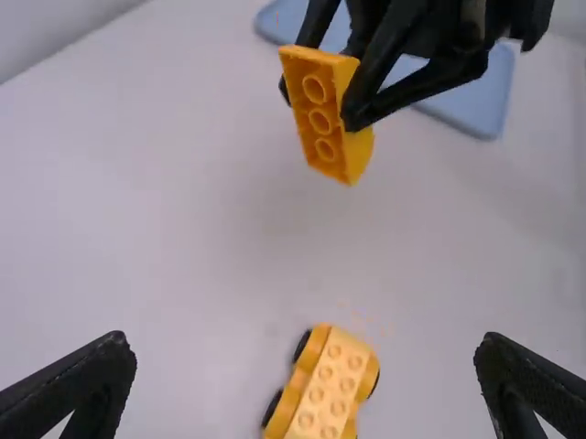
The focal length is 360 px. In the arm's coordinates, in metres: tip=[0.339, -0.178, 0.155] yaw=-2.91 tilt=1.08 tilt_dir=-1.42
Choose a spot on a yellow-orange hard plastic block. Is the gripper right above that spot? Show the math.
Yellow-orange hard plastic block: at (318, 75)
Spot straight below the gripper: (264, 425)
Gap right in the picture ≈ 0.003 m
Gap up in the picture ≈ 0.093 m
Picture right, in the arm's axes = (cos(yaw), sin(yaw)) = (cos(-2.91), sin(-2.91)) = (-0.973, -0.230)
Picture up, in the arm's axes = (-sin(yaw), cos(yaw)) = (0.230, -0.973)
Move = gap right * picture right + gap up * picture up = 0.003 * (-0.973, -0.230) + 0.093 * (0.230, -0.973) = (0.018, -0.091) m
New position = tip + move = (0.339, -0.178) + (0.018, -0.091) = (0.357, -0.269) m
Length of the move = sqrt(0.018^2 + (-0.091)^2) = 0.093 m
Lined up (within 0.02 m)? 0.093 >= 0.02, so no
